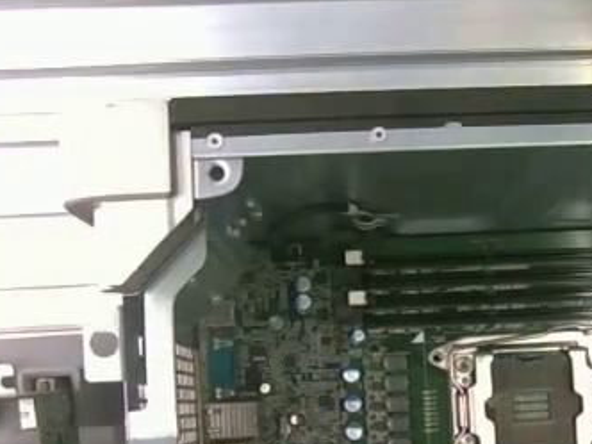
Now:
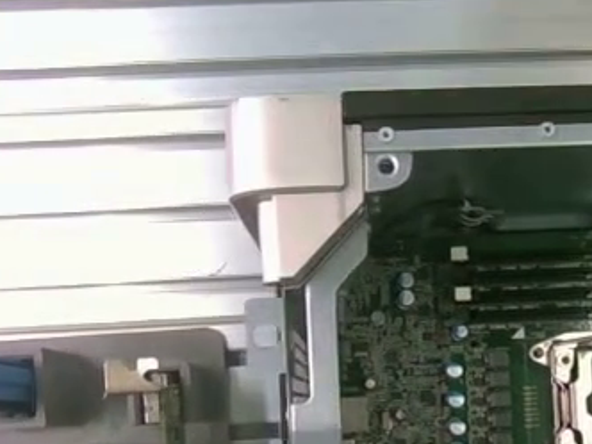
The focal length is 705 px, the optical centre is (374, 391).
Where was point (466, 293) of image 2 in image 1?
[360, 297]
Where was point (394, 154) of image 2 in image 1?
[225, 160]
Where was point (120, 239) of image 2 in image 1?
[23, 243]
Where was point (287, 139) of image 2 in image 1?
[115, 146]
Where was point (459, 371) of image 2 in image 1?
[355, 376]
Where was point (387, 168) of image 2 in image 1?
[218, 174]
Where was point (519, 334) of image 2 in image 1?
[419, 338]
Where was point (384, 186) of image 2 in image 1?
[214, 193]
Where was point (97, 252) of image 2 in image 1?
[0, 256]
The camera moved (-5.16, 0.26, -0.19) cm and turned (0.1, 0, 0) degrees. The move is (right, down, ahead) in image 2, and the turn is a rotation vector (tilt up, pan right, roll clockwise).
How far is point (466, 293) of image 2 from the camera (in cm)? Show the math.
Match in image 1: (360, 297)
Lens distortion: small
With the camera's turn undone = (360, 297) rotated by (-0.1, 0, 0) degrees = (360, 298)
Shift in x = 360 - 466 = -106 px
Pixels from centre = 360 - 374 = -14 px
Depth = (focal length * move right - pixels from centre * move ahead) / shift = (705 * (-5.16) - (-14) * (-0.19)) / (-106) = (-3637.8 - 2.66) / (-106) = -3640.46 / (-106) = 34.3 cm
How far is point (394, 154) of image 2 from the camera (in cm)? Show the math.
Match in image 1: (225, 160)
Lens distortion: small
With the camera's turn undone = (225, 160) rotated by (-0.1, 0, 0) degrees = (225, 161)
Shift in x = 225 - 394 = -169 px
Pixels from centre = 225 - 374 = -149 px
Depth = (focal length * move right - pixels from centre * move ahead) / shift = (705 * (-5.16) - (-149) * (-0.19)) / (-169) = (-3637.8 - 28.31) / (-169) = -3666.11 / (-169) = 21.7 cm
